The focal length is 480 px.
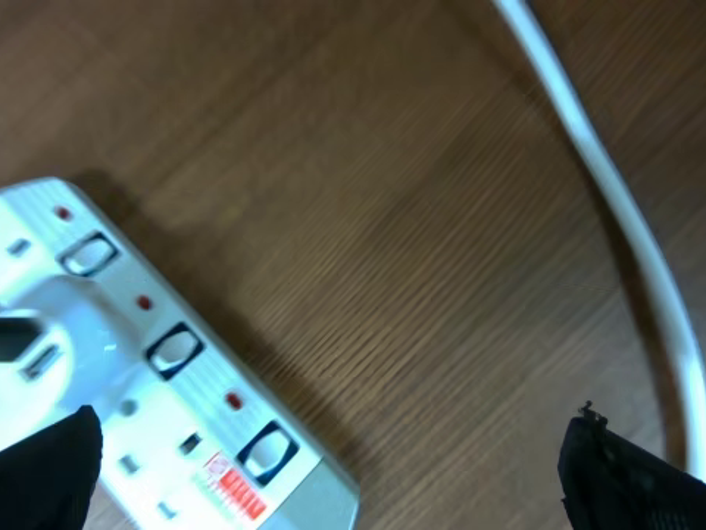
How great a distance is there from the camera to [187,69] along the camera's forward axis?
23.2 centimetres

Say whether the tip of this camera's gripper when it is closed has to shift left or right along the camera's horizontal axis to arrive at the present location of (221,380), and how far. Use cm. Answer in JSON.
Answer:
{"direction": "left", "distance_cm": 4.8}

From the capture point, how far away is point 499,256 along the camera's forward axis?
212mm

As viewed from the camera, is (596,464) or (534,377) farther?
(534,377)

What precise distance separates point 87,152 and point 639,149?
25.8cm

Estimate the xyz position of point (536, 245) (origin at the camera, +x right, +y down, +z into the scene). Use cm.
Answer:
(8.0, -0.9, 21.2)

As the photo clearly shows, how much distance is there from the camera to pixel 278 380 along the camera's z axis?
0.678ft

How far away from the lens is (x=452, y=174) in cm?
21.8

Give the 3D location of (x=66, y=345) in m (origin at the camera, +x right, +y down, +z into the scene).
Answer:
(-0.095, 0.027, 0.153)

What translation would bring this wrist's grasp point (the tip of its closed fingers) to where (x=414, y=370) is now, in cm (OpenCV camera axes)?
(3.0, 1.0, 11.1)

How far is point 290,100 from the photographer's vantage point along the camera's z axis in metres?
0.228

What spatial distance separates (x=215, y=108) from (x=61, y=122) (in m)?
0.079

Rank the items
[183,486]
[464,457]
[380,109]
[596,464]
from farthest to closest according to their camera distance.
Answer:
[380,109] > [464,457] > [183,486] > [596,464]

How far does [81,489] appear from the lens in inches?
3.35

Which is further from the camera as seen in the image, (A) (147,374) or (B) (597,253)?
(B) (597,253)

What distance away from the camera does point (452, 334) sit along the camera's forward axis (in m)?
0.207

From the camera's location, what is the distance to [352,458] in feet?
0.659

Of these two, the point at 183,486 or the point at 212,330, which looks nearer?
the point at 183,486

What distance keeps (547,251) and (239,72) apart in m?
0.167

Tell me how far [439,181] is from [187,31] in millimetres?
147

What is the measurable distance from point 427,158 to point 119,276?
0.144m

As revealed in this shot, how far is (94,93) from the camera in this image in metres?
0.232

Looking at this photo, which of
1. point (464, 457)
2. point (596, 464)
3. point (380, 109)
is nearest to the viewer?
point (596, 464)

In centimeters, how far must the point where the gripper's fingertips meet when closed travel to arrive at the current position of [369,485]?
11.9

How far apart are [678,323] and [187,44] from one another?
0.258 m

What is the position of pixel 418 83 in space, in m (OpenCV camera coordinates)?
(0.031, -0.086, 0.226)

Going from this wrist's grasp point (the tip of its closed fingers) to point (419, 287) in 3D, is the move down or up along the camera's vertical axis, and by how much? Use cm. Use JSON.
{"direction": "up", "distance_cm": 2.5}
